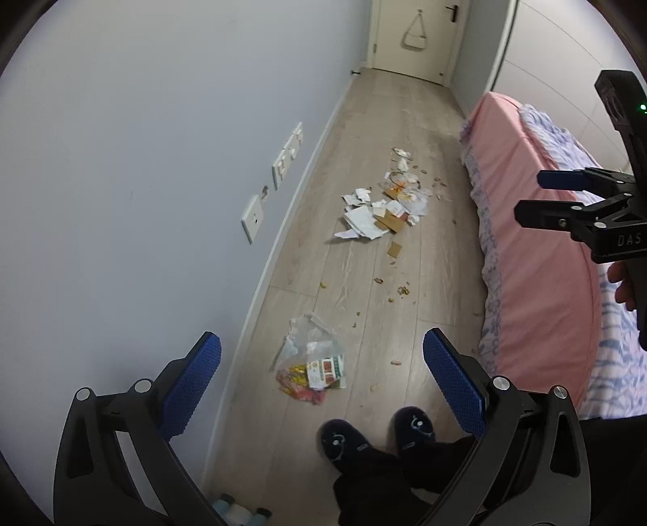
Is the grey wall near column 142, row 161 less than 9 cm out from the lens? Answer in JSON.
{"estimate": false}
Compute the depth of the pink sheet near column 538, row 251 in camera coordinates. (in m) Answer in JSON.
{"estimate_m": 0.506}
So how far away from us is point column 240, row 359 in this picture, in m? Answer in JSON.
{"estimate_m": 0.651}
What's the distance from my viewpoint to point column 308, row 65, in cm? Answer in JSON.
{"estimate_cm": 60.9}
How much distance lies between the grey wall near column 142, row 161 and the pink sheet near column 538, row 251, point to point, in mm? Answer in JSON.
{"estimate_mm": 852}
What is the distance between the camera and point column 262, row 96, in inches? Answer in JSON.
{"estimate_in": 16.5}
